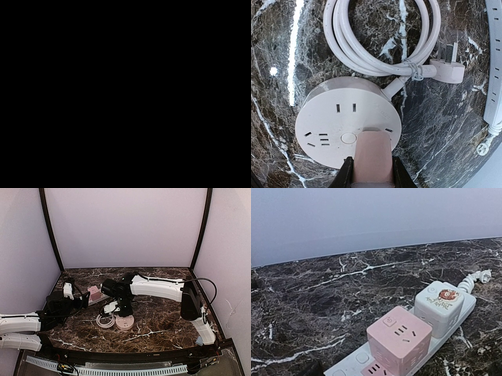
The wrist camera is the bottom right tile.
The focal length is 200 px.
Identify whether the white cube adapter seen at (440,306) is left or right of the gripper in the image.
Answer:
right
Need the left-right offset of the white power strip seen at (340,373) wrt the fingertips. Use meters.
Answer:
left: 0.089 meters
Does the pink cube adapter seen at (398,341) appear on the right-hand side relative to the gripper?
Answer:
nope
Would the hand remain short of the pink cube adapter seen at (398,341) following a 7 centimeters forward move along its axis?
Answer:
yep
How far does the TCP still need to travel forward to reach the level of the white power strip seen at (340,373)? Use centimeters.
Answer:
roughly 9.2 centimeters
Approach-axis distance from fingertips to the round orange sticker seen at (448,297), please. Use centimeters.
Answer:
roughly 17.6 centimeters
